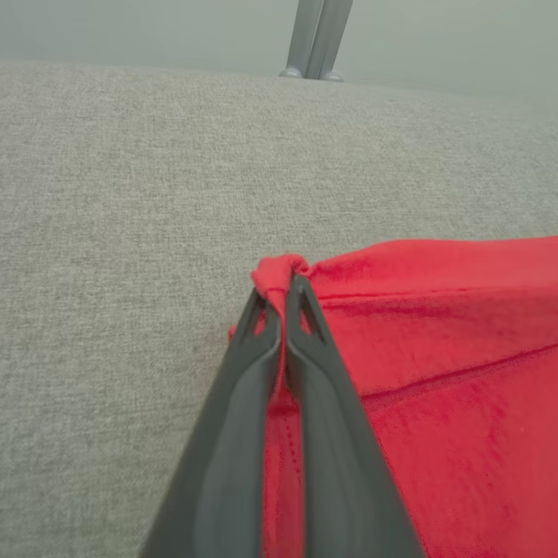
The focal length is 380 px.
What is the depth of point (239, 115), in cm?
22.8
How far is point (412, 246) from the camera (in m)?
0.16
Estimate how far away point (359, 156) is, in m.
0.22
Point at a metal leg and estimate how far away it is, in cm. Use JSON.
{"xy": [318, 39], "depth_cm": 54.2}
